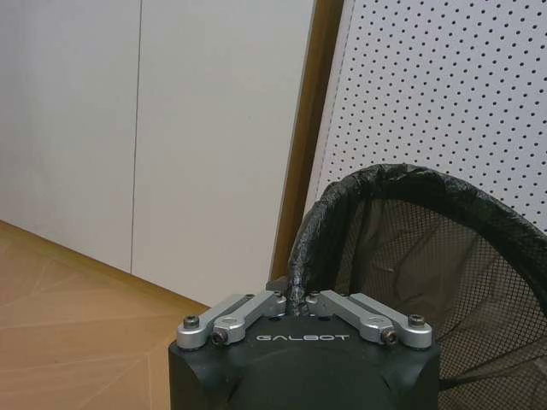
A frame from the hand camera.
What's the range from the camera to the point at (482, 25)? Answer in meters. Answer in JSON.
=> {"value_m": 0.471}
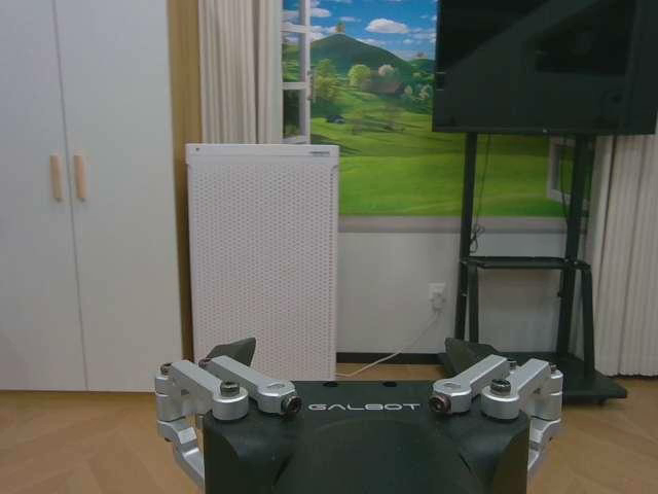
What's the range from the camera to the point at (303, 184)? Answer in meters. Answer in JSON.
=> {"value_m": 1.461}
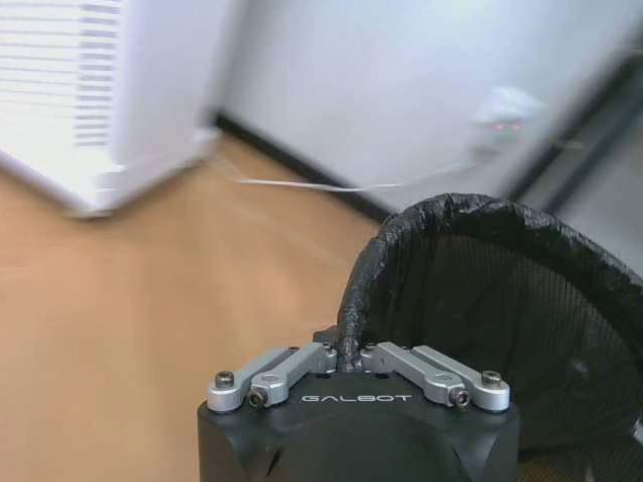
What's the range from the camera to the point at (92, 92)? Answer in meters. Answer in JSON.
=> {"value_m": 0.512}
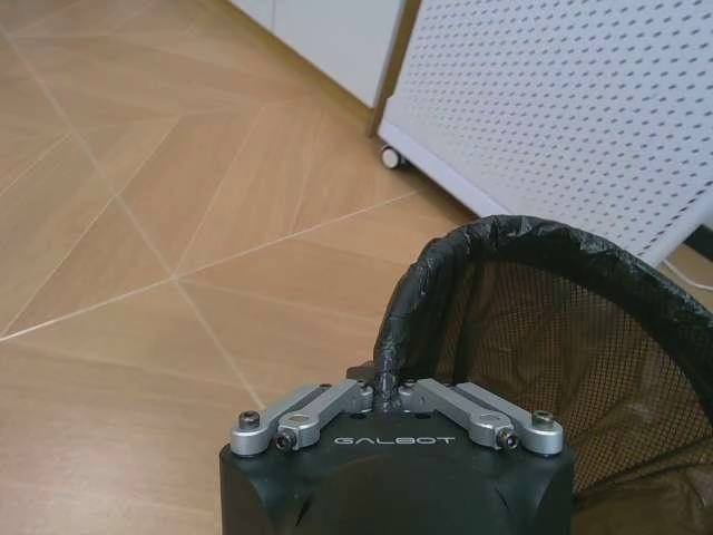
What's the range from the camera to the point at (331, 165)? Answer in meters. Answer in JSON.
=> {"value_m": 0.893}
